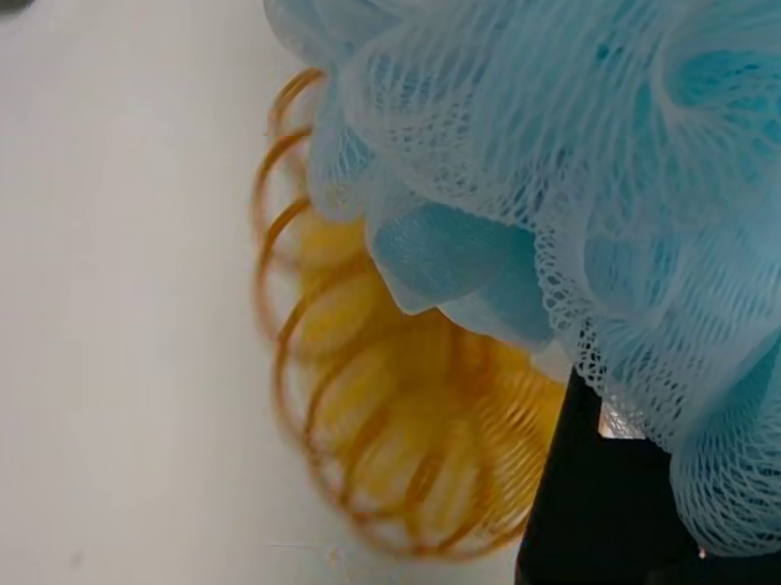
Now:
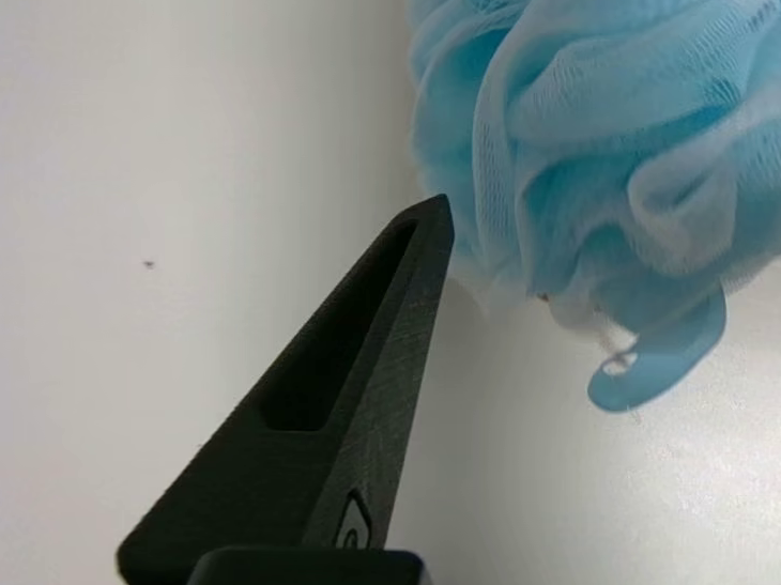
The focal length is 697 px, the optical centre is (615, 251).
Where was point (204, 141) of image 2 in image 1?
[97, 434]
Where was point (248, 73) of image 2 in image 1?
[125, 365]
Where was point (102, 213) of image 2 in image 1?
[14, 517]
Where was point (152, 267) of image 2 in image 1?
[70, 558]
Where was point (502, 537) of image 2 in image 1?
out of view
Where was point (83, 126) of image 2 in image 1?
out of view
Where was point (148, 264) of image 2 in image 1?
[66, 556]
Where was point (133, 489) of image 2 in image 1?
out of view
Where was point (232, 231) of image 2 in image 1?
[138, 511]
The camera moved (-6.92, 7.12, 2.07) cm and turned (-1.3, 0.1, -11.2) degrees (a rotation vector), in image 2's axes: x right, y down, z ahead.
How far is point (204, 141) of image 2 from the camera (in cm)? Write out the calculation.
Same point in image 1: (97, 434)
Lens distortion: small
With the camera's turn undone = (97, 434) rotated by (1.3, -0.1, 11.2) degrees = (73, 314)
Parallax in y = 314 − 141 = 173 px
Pixels from centre = 314 − 251 = 63 px
Depth = (focal length × move down − pixels from centre × move ahead) ÷ parallax = (697 × 7.12 − 63 × 2.07) ÷ 173 = (4962.64 − 130.41) ÷ 173 = 4832.23 ÷ 173 = 27.9 cm
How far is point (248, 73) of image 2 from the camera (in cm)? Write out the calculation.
Same point in image 1: (125, 365)
Lens distortion: small
With the camera's turn undone = (125, 365) rotated by (1.3, -0.1, 11.2) degrees = (113, 252)
Parallax in y = 252 − 73 = 179 px
Pixels from centre = 252 − 251 = 1 px
Depth = (focal length × move down − pixels from centre × move ahead) ÷ parallax = (697 × 7.12 − 1 × 2.07) ÷ 179 = (4962.64 − 2.07) ÷ 179 = 4960.57 ÷ 179 = 27.7 cm
